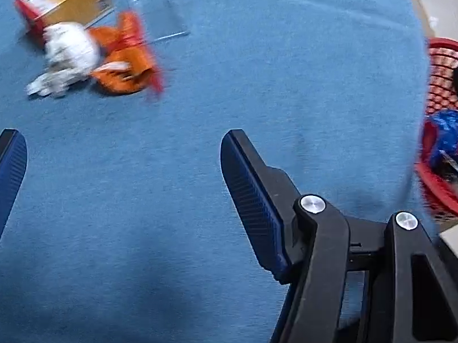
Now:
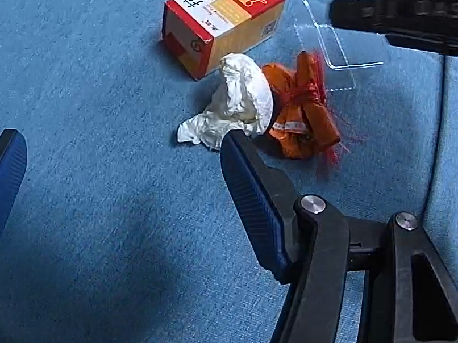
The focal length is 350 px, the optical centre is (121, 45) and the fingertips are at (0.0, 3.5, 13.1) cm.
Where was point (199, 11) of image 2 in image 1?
[36, 1]
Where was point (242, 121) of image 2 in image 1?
[66, 68]
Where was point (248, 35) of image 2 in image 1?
[81, 10]
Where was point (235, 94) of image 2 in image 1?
[52, 49]
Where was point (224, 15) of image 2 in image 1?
out of view
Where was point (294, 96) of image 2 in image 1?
[115, 46]
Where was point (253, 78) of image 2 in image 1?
[64, 34]
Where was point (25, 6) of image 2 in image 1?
out of view
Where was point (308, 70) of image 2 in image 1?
[124, 24]
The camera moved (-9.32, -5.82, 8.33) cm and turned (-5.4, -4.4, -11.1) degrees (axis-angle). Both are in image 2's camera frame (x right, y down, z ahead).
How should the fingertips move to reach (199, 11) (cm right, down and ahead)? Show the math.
In image 1: (36, 1)
Lens distortion: small
Without the rotation = (36, 1) rotated by (5.4, 4.4, 11.1) degrees = (76, -45)
Shift in x = 76 − 199 = -123 px
Pixels from centre = 76 − 121 = -45 px
Depth = (focal length × move right − pixels from centre × move ahead) ÷ shift = (350 × (-9.32) − (-45) × 8.33) ÷ (-123) = (-3262 − (-374.85)) ÷ (-123) = -2887.15 ÷ (-123) = 23.5 cm
Right of the camera ≈ 5.4 cm
Down from the camera ≈ -2.3 cm
Offset = (right, down, depth) − fingertips = (5.4, -2.3, 23.5) − (0.0, 3.5, 13.1) = (5.4, -5.8, 10.4) cm
Would closing now pinch that exact spot? no
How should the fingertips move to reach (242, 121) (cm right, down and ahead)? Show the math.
In image 1: (66, 68)
Lens distortion: small
Without the rotation = (66, 68) rotated by (5.4, 4.4, 11.1) degrees = (93, 27)
Shift in x = 93 − 242 = -149 px
Pixels from centre = 93 − 121 = -28 px
Depth = (focal length × move right − pixels from centre × move ahead) ÷ shift = (350 × (-9.32) − (-28) × 8.33) ÷ (-149) = (-3262 − (-233.24)) ÷ (-149) = -3028.76 ÷ (-149) = 20.3 cm
Right of the camera ≈ 7.5 cm
Down from the camera ≈ 4.7 cm
Offset = (right, down, depth) − fingertips = (7.5, 4.7, 20.3) − (0.0, 3.5, 13.1) = (7.5, 1.2, 7.2) cm
Would closing now pinch that exact spot? no
